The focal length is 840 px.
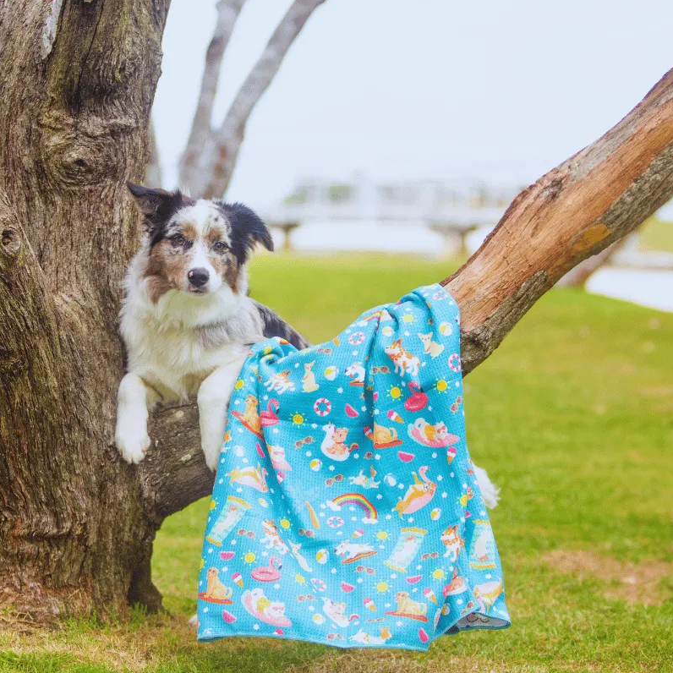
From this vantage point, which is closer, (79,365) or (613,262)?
(79,365)

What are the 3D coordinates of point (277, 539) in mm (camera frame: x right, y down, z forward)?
(-235, 813, 3345)

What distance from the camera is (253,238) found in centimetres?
400

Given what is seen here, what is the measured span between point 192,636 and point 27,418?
137 centimetres

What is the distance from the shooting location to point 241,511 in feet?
11.0

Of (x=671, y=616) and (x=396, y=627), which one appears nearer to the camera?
(x=396, y=627)

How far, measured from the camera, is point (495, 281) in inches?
142

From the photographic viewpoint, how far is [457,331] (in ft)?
11.4

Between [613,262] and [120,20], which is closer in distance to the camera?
[120,20]

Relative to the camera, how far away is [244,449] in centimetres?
345

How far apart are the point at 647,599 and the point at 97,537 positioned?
3421 millimetres

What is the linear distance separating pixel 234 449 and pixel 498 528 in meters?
3.65

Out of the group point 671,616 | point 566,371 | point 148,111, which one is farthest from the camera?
point 566,371

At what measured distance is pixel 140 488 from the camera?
3.83 metres

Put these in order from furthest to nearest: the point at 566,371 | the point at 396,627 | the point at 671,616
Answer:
the point at 566,371
the point at 671,616
the point at 396,627

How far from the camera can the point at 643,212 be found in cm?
371

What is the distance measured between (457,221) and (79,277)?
19599 millimetres

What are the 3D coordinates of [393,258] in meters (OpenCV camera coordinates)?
(1.53, -2.10, 22.40)

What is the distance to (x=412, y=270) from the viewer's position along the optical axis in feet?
59.7

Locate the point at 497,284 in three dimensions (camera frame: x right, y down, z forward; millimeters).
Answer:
(692, -224, 3594)

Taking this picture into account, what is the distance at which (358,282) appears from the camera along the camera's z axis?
16.8 metres

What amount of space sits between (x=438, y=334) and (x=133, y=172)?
168cm

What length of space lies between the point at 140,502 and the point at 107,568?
37 cm
